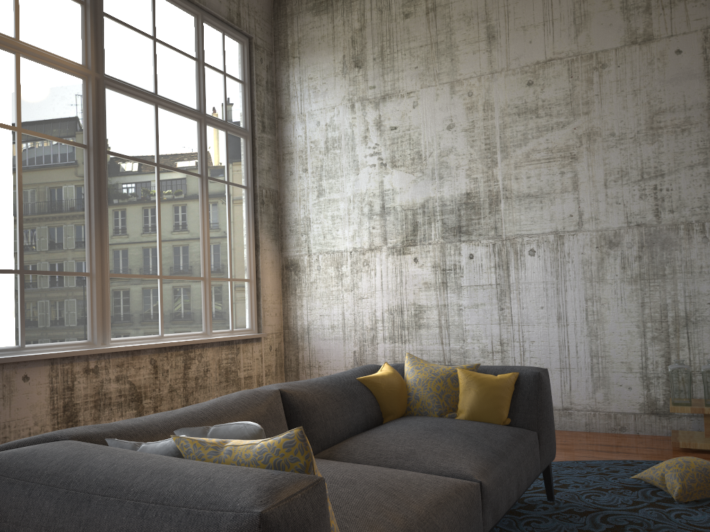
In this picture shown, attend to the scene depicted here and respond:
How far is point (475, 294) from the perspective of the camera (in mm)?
6179

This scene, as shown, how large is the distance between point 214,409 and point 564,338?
13.5 ft

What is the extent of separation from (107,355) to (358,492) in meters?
3.48

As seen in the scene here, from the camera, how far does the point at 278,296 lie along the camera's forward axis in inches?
283

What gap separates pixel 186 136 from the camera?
6.04 metres

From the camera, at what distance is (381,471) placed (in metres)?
2.42

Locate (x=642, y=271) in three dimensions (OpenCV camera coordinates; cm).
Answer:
(257, -13, 549)

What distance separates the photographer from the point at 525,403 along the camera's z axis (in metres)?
3.49

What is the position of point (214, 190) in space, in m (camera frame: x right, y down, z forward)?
(-1.46, -0.99, 6.38)

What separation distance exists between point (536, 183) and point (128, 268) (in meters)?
3.84

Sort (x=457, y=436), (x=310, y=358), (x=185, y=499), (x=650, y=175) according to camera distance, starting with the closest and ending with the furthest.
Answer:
(x=185, y=499), (x=457, y=436), (x=650, y=175), (x=310, y=358)

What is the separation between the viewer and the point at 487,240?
6132 mm

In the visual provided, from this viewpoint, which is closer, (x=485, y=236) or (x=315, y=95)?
(x=485, y=236)

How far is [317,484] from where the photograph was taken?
1.46 metres

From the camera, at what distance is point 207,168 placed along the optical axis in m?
6.27

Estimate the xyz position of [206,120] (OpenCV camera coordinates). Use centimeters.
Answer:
(-151, -170, 629)

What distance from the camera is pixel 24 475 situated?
5.54 ft

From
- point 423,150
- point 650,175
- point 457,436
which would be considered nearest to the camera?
point 457,436

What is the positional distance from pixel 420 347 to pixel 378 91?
2.82 metres

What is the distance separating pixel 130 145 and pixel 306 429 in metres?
3.54

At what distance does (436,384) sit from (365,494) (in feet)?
4.94

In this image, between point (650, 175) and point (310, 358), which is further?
point (310, 358)
